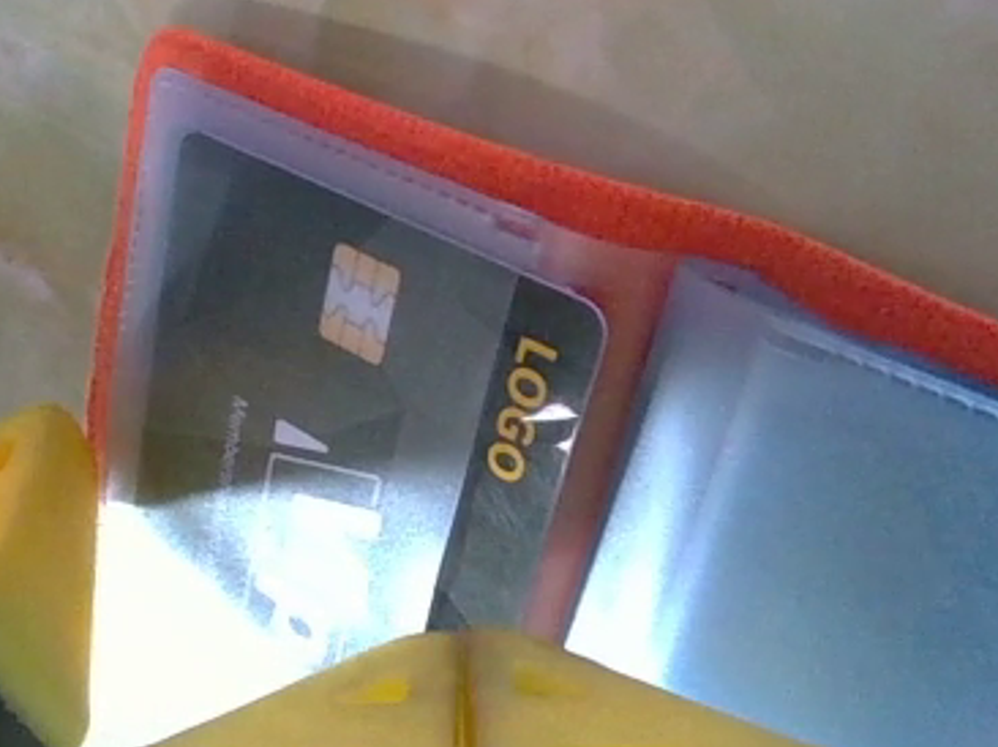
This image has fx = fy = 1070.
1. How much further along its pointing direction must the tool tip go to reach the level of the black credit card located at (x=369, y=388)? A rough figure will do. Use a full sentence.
Along the gripper's pointing direction, the black credit card located at (x=369, y=388) lies ahead of the fingertips by 3 cm.
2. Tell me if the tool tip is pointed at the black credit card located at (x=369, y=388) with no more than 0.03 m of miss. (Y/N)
Y
